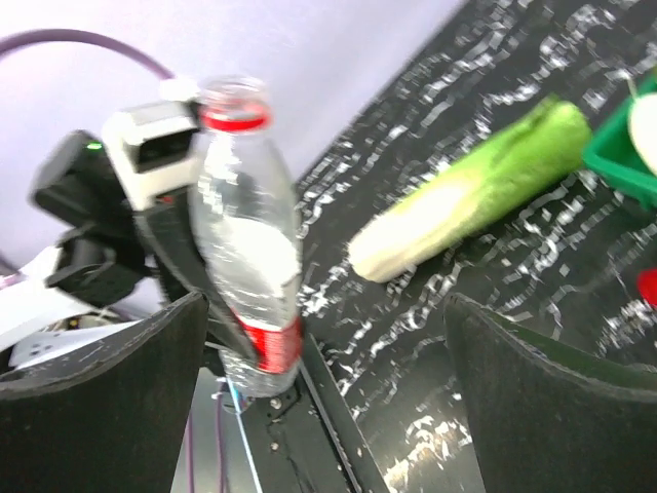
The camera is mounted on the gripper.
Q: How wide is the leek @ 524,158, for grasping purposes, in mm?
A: 77 mm
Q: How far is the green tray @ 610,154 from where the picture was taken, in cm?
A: 38.3 cm
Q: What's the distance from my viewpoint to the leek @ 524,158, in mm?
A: 415 mm
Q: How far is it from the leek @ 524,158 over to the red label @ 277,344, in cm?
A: 32.2 cm
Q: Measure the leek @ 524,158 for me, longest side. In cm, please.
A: 29.4 cm
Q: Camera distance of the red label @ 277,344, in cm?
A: 25.6 cm
